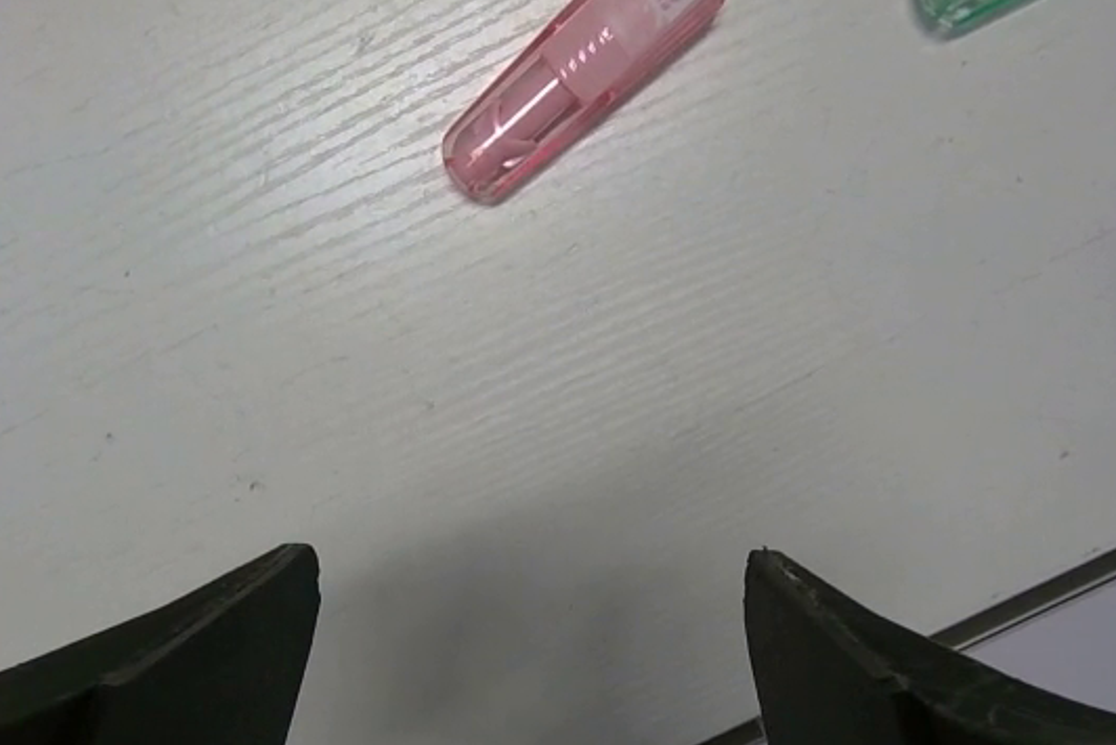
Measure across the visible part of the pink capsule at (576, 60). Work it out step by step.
Actual size ~ 2.7 cm
Edge pixels: (545, 26), (618, 107)
Apparent size = sqrt((618 - 545)**2 + (107 - 26)**2) = 109 px
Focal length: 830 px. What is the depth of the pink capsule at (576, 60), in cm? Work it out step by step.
Depth = focal length * actual size / apparent size = 830 * 2.7 / 109 = 20.6 cm
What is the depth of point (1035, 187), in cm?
23.3
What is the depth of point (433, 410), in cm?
23.5
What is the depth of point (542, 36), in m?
0.21
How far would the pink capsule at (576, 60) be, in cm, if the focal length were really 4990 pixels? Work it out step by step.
Depth = focal length * actual size / apparent size = 4990 * 2.7 / 109 = 123.6 cm
